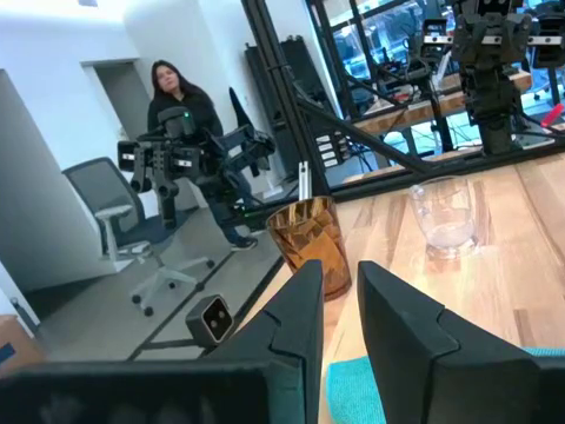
Judging by eye, the surface at (115, 219) is 114.7 inches from the camera.
From the lens, the surface at (108, 177) is about 115.1 inches away.
Between the surface at (186, 278) and the surface at (483, 72), the more distant from the lens is the surface at (186, 278).
The camera sees the surface at (530, 137) at a depth of 25.8 inches.
The z-distance from the camera to the surface at (496, 117) is 25.3 inches.
In camera coordinates, the surface at (480, 91) has a depth of 24.4 inches.
Straight-line distance, the surface at (480, 91) to the surface at (496, 117): 2.4 inches.
